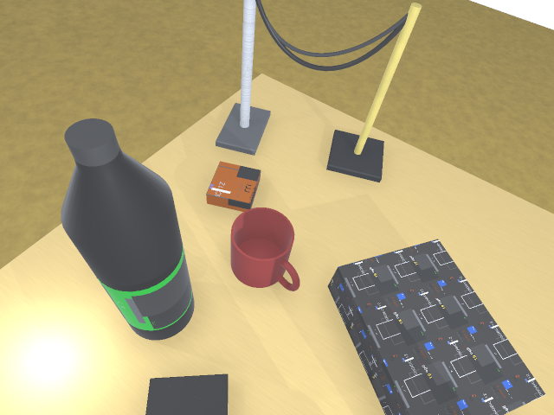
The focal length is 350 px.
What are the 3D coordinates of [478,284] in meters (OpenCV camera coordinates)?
(0.317, 0.122, 0.555)

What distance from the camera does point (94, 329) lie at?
0.45m

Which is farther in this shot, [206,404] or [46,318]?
[46,318]

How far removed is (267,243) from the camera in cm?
55.4

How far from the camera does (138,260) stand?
29.3 cm

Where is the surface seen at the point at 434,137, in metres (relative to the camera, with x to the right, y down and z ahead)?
(1.009, -0.445, 2.255)

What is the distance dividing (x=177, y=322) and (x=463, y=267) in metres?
0.45

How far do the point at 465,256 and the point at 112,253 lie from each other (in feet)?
1.77

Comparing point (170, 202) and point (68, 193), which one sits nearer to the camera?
point (68, 193)

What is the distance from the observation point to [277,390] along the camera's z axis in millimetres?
435

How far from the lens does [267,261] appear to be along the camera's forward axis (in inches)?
17.67

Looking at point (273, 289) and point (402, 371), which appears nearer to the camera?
point (402, 371)

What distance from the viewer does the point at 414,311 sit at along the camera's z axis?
447 millimetres

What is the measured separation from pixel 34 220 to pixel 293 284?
1588 mm

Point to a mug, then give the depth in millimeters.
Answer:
(262,243), 553 millimeters

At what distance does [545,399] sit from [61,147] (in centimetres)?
212.8

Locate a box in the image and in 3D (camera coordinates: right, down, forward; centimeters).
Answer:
[234,187], at (-7.1, -3.4, 58.5)

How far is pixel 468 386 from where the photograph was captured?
0.40 metres

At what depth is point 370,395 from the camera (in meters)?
0.44

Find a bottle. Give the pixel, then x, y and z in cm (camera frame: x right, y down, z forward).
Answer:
(127,232), at (-11.3, 1.9, 26.8)
